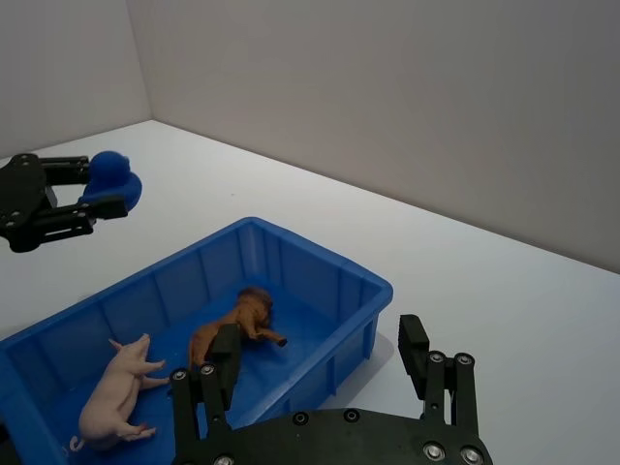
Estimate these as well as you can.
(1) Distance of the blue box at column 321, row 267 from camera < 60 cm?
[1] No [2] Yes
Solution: 2
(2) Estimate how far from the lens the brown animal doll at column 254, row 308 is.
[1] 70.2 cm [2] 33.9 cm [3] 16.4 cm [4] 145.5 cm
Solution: 2
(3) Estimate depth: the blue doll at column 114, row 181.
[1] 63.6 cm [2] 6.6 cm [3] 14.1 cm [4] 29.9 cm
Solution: 4
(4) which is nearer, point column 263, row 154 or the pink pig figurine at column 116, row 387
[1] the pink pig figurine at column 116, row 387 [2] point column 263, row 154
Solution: 1
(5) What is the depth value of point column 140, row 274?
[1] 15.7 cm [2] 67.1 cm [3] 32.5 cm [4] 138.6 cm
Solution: 3
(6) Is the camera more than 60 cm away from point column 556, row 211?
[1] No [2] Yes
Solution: 1
